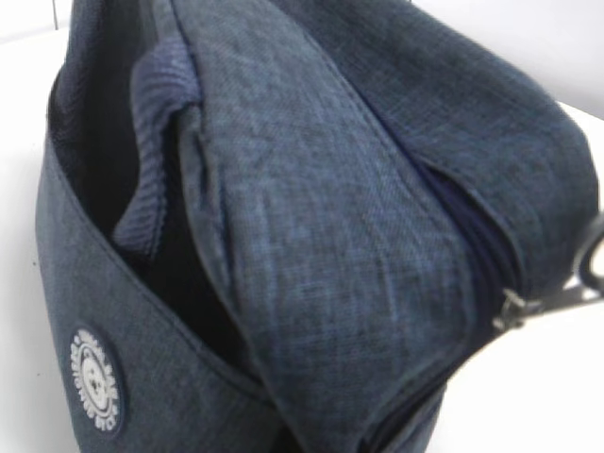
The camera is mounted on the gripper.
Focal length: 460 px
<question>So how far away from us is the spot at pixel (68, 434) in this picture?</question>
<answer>0.210 meters.</answer>
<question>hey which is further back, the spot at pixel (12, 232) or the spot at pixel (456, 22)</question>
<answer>The spot at pixel (456, 22).</answer>
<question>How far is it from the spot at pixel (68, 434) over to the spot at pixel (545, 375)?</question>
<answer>0.275 meters.</answer>
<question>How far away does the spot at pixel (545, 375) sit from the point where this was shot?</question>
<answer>0.299 meters.</answer>
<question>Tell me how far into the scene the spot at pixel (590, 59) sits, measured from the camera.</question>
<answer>0.517 meters.</answer>
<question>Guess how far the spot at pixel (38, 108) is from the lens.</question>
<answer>0.352 meters.</answer>
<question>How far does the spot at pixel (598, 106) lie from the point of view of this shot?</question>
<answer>0.534 meters.</answer>
